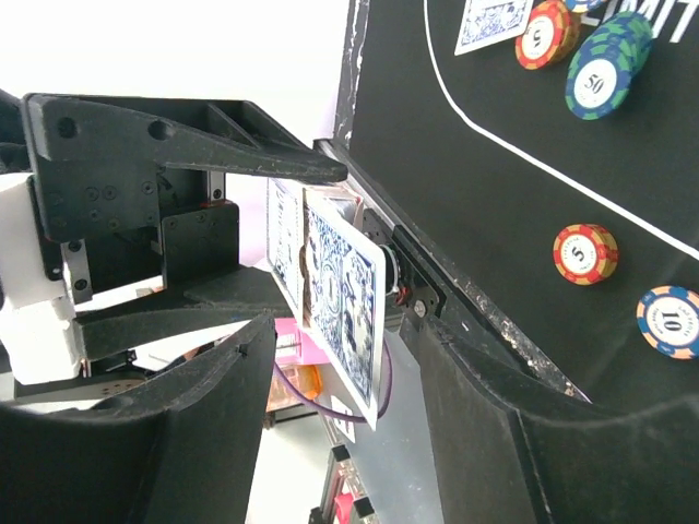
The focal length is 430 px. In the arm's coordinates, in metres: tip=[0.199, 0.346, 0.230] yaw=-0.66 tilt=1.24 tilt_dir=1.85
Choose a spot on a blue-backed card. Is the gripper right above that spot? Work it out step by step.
Blue-backed card: at (345, 264)
Where the gripper would land: (355, 321)
Error right in the image ≈ -0.007 m
Error up in the image ≈ 0.019 m
Image right, in the arm's axes = (cos(yaw), sin(yaw)) = (cos(-0.66), sin(-0.66)) = (0.790, -0.613)
Image up, in the arm's axes = (-sin(yaw), cos(yaw)) = (0.613, 0.790)
Move = error right × image right + error up × image up = -0.007 × (0.790, -0.613) + 0.019 × (0.613, 0.790) = (0.006, 0.019) m
Target = tip + move = (0.199, 0.346) + (0.006, 0.019) = (0.205, 0.365) m
Distance to move = √(0.006² + 0.019²) = 0.01992 m
Lined up (within 0.02 m)? 0.01992 < 0.02, so yes
